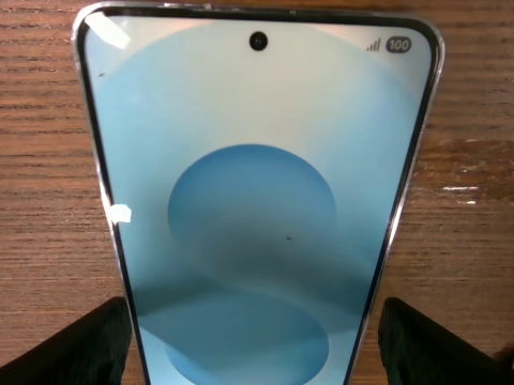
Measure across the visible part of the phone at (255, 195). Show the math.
Physical span ≈ 7.4 cm
Edges: (102, 192), (401, 199)
Span in the image = sqrt((401 - 102)^2 + (199 - 192)^2) = 299 px
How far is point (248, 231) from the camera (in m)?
0.086
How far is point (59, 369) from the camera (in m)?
0.063
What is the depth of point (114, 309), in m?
0.086
